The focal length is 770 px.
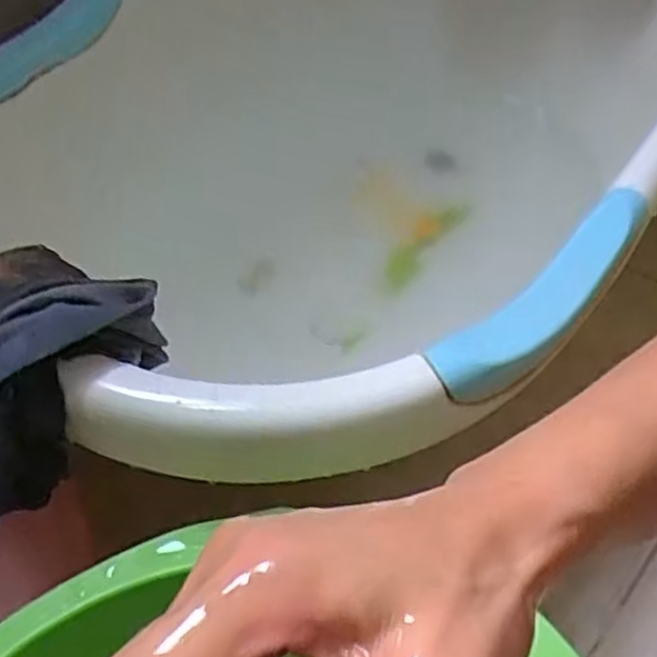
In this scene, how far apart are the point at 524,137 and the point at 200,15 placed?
393 mm

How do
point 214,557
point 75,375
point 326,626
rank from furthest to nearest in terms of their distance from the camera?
point 75,375 > point 214,557 > point 326,626

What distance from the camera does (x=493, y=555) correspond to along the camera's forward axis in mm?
187

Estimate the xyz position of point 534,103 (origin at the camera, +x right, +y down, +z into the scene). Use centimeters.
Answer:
(23.1, -24.7, 90.2)

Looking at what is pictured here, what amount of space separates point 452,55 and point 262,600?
865 millimetres

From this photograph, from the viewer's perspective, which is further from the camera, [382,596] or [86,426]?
[86,426]

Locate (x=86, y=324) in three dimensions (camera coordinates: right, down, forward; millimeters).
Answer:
(-117, -1, 377)

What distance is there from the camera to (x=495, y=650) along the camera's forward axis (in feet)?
0.535

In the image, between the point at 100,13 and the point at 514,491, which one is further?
the point at 100,13

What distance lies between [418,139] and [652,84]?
292 millimetres

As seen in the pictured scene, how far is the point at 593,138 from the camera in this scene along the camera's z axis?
0.956 m

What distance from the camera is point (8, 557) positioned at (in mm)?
560

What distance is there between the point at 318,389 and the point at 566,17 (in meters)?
0.594

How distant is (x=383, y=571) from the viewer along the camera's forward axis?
170 mm

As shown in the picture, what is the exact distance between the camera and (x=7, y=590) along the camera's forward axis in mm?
548

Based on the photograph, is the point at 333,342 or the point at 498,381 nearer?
the point at 498,381

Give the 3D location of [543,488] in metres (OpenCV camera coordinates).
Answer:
(0.060, 0.045, 0.211)

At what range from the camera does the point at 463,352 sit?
0.411m

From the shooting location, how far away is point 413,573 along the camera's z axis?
0.564 feet

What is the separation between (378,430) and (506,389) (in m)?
0.085

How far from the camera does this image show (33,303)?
36.9 centimetres

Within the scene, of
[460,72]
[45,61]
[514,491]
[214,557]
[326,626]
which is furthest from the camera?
[460,72]

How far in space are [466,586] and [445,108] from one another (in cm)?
89.0
